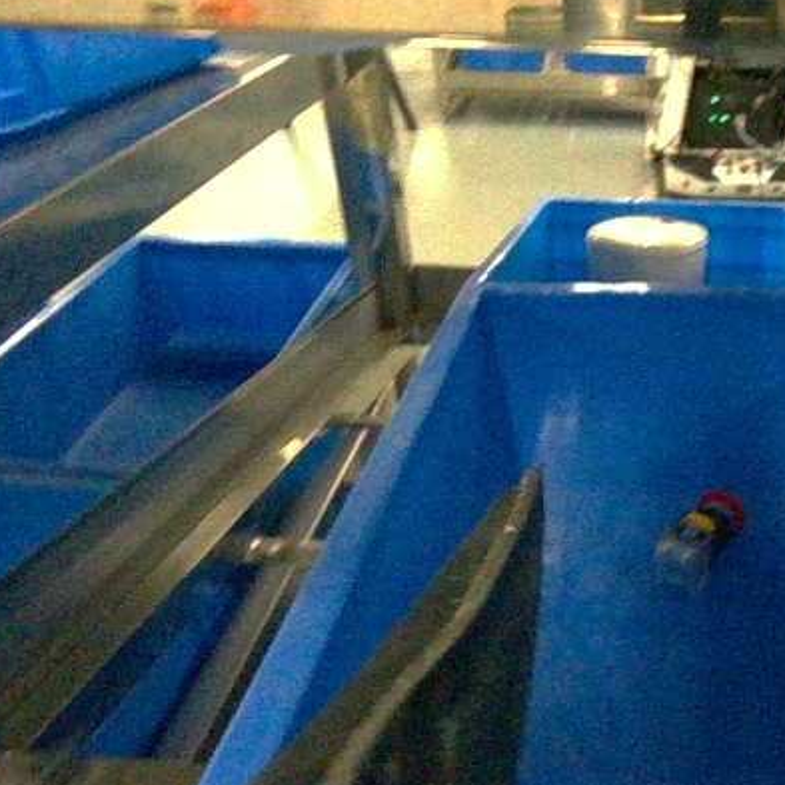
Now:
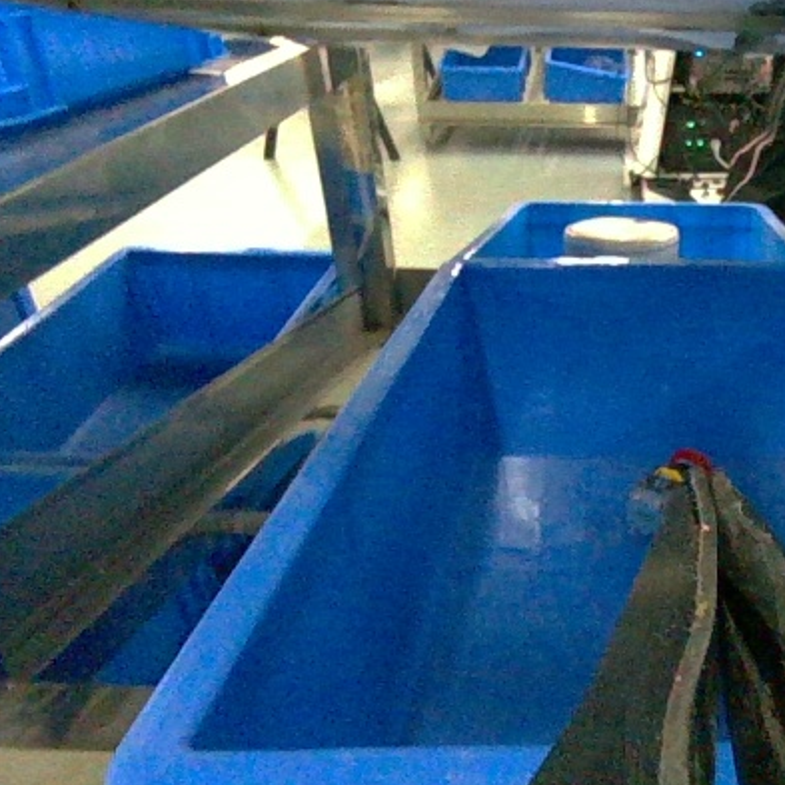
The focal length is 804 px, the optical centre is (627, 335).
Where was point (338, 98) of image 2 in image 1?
[353, 88]
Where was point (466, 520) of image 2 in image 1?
hidden
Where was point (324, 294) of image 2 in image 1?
[340, 291]
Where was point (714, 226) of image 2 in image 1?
[743, 227]
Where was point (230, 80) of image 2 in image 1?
[242, 77]
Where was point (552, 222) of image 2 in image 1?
[574, 222]
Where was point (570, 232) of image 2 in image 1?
[593, 235]
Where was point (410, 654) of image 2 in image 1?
hidden
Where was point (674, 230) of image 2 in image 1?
[701, 233]
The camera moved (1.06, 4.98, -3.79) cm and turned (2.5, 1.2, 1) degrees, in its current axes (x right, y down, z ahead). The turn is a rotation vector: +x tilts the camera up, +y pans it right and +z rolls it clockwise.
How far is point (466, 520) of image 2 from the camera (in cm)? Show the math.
Match in image 1: hidden, so can't triangulate
Depth ≈ 58.2 cm
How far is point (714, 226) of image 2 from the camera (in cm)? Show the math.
Match in image 1: (743, 227)
Lens distortion: small
Without the rotation = (743, 227) rotated by (-2.5, -1.2, -1) degrees = (724, 261)
Parallax in y = 261 − 226 = 35 px
Pixels from centre = 261 − 335 = -74 px
Depth = (focal length × move down − pixels from centre × move ahead) ÷ parallax = (804 × 4.98 − (-74) × (-3.79)) ÷ 35 = (4003.92 − 280.46) ÷ 35 = 3723.46 ÷ 35 = 106.4 cm
